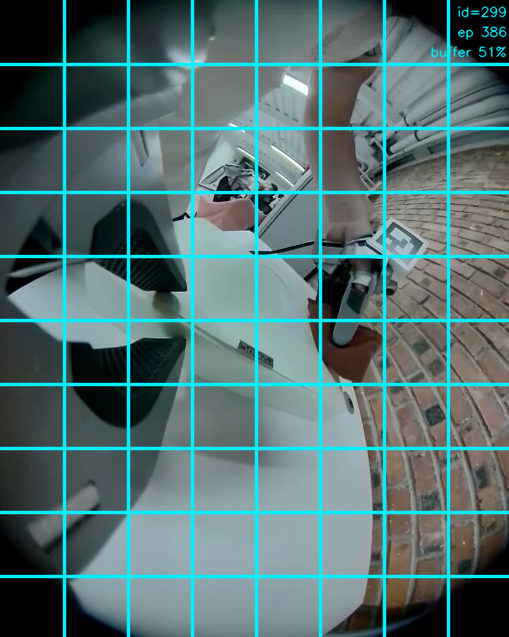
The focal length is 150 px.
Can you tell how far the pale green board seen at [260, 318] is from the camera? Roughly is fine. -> Approximately 151 mm.
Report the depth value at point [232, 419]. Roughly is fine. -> The camera is 134 mm from point [232, 419].
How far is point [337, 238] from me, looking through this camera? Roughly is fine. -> 199 mm from the camera.
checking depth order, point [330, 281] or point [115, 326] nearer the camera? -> I'd say point [115, 326].
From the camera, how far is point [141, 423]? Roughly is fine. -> Roughly 42 mm.
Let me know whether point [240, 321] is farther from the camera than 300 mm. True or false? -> false
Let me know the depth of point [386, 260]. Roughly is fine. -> About 142 mm from the camera.
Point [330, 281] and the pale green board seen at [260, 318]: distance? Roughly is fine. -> I get 153 mm.
